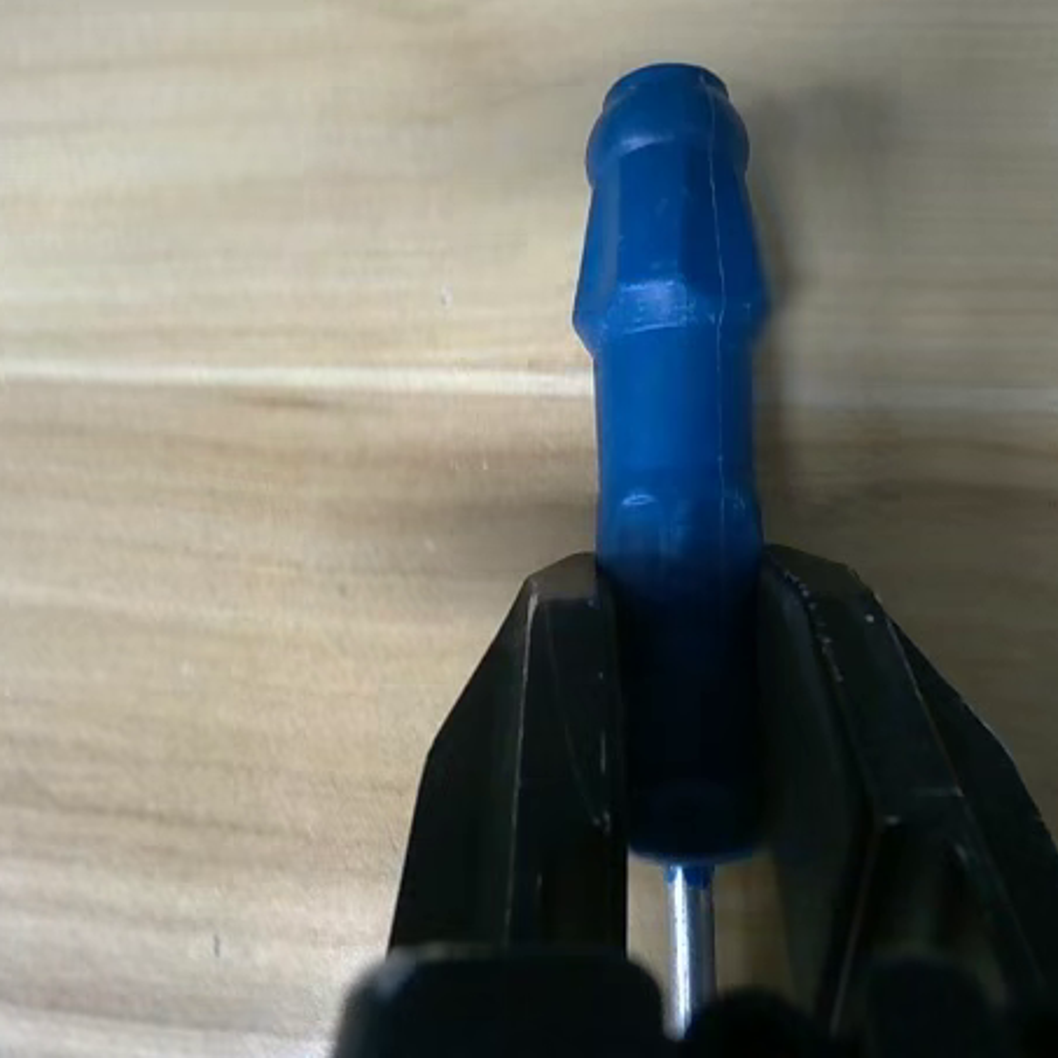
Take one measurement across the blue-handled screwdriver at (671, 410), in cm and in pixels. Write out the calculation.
Actual span ≈ 9.7 cm
Opposite edges: (671, 66), (671, 944)
Span in pixels = 944 − 66 = 878 px
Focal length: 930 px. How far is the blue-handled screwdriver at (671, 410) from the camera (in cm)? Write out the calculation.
Depth = focal length × actual span ÷ span in pixels = 930 × 9.7 ÷ 878 = 10.3 cm
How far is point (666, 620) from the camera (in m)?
0.09
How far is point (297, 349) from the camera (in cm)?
13.2
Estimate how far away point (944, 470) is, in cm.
11.4
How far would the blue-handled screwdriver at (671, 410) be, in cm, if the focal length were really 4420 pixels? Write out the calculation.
Depth = focal length × actual span ÷ span in pixels = 4420 × 9.7 ÷ 878 = 48.8 cm
